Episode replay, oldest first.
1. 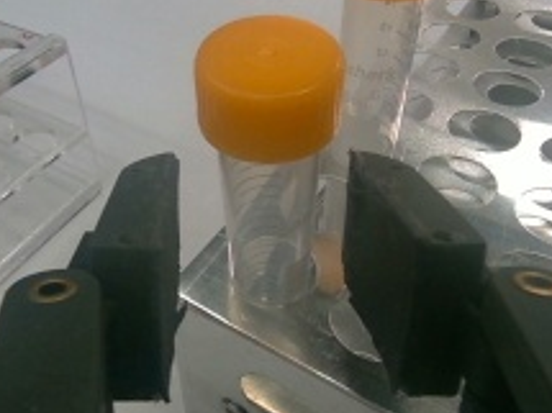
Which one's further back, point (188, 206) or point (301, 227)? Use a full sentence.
Checking point (188, 206) against point (301, 227), the farther from the camera turns out to be point (188, 206).
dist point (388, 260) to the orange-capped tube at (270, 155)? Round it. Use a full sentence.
Measured in 3D, the distance from point (388, 260) to the orange-capped tube at (270, 155) is 2 centimeters.
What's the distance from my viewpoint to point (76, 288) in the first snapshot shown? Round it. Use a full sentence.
The camera depth at point (76, 288) in the first snapshot shown is 7 centimeters.
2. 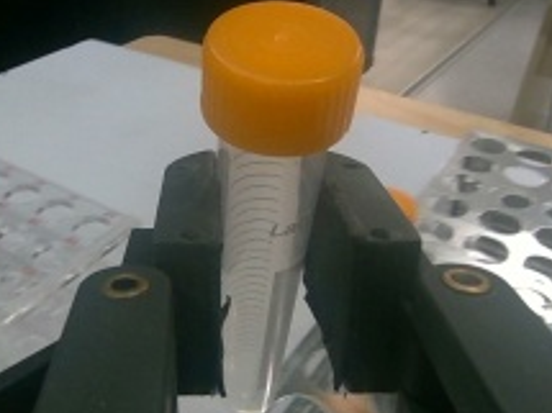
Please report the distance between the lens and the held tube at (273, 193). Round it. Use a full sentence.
The depth of the held tube at (273, 193) is 8 centimeters.
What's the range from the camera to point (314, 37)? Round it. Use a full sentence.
The z-distance from the camera to point (314, 37) is 7 centimeters.
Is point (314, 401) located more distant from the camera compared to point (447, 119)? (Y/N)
N.
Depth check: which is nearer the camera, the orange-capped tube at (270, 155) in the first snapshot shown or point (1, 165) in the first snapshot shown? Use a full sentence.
The nearer to the camera, of the orange-capped tube at (270, 155) in the first snapshot shown and point (1, 165) in the first snapshot shown, is the orange-capped tube at (270, 155) in the first snapshot shown.
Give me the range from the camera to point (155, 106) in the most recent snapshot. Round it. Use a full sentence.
Point (155, 106) in the most recent snapshot lies at roughly 51 centimeters from the camera.
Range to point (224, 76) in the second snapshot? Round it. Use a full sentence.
In camera coordinates, point (224, 76) in the second snapshot has a depth of 6 centimeters.
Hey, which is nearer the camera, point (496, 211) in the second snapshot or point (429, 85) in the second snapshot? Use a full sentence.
Of the two, point (496, 211) in the second snapshot and point (429, 85) in the second snapshot, the one nearest the camera is point (496, 211) in the second snapshot.
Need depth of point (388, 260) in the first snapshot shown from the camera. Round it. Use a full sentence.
The distance from the camera to point (388, 260) in the first snapshot shown is 8 centimeters.
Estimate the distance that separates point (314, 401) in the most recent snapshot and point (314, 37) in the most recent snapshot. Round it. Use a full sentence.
Measured in 3D, the distance from point (314, 401) in the most recent snapshot to point (314, 37) in the most recent snapshot is 14 centimeters.
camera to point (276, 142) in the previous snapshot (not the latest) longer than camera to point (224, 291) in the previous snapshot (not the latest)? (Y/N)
N.
